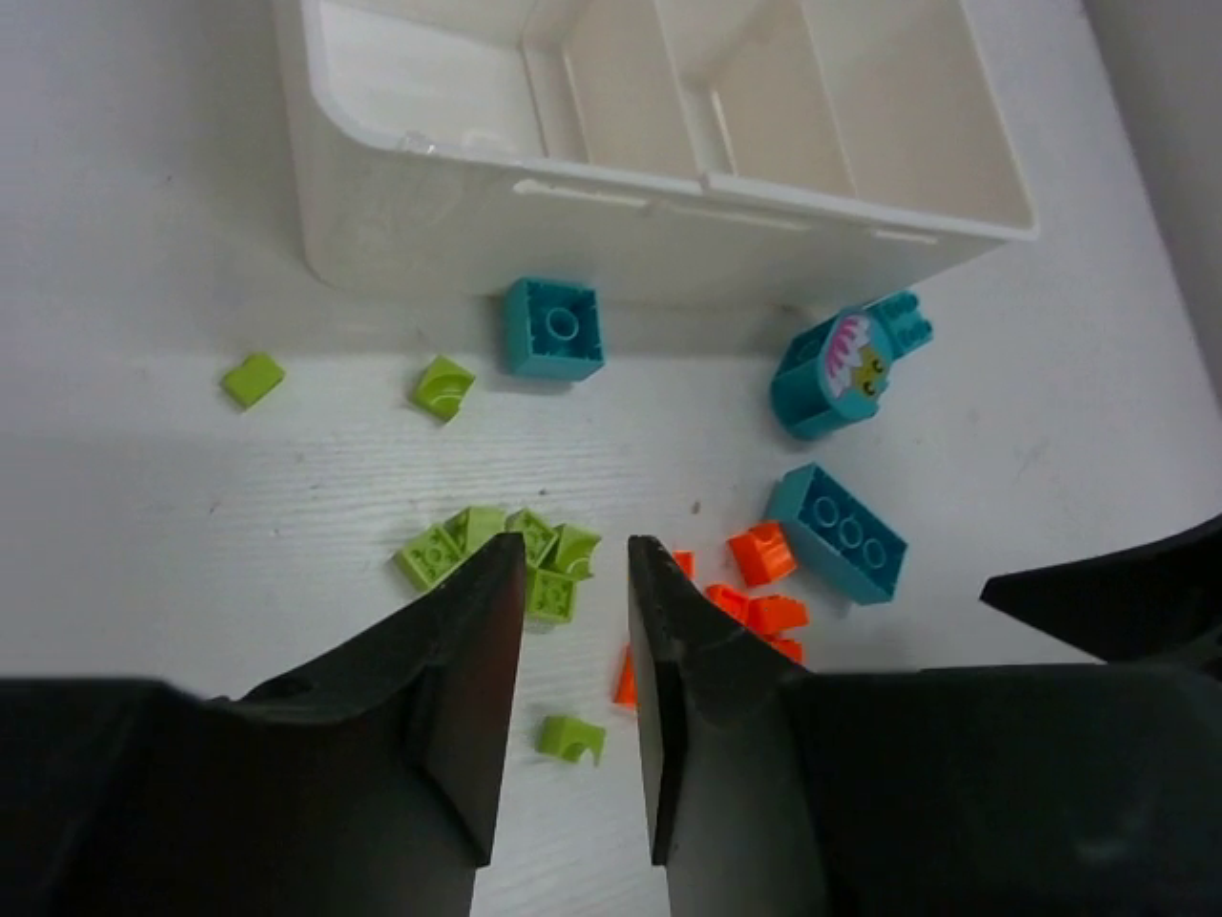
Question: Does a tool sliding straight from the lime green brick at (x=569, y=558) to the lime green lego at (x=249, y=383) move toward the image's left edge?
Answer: yes

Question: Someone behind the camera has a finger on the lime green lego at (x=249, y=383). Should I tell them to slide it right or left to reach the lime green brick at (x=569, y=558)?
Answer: right

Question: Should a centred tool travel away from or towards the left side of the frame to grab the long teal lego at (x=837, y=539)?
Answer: away from

